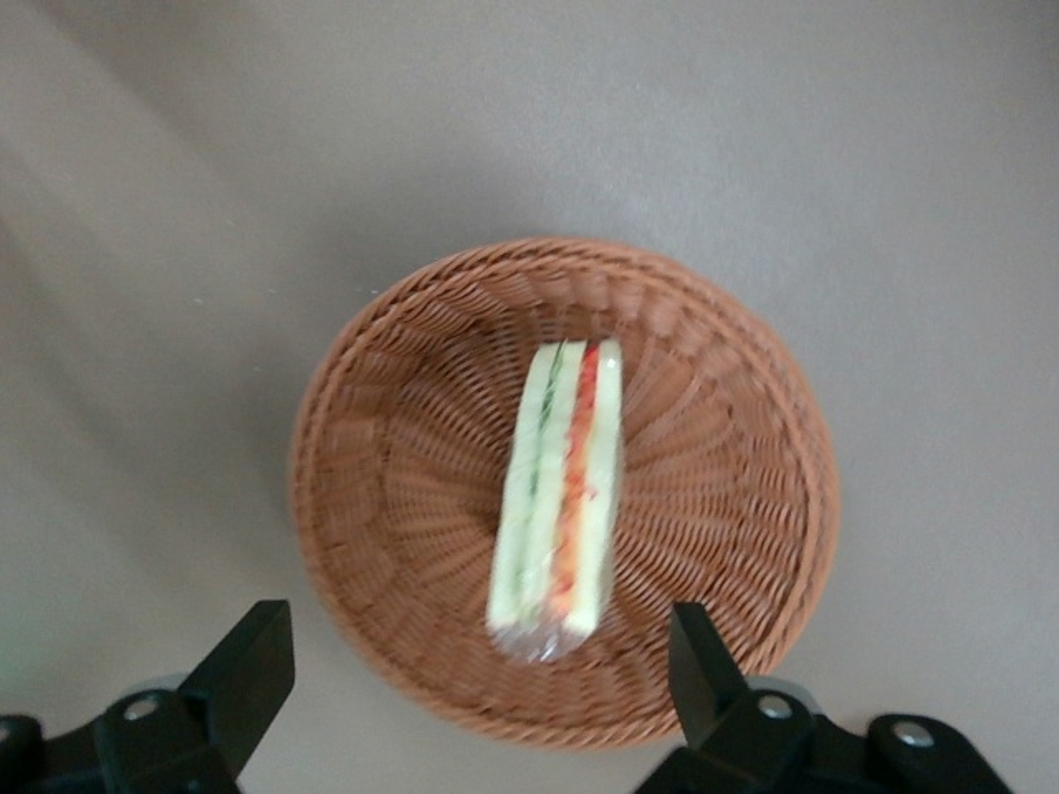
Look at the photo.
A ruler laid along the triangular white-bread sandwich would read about 16 cm.
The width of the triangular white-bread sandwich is 5 cm.
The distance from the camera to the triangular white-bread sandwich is 28 cm.
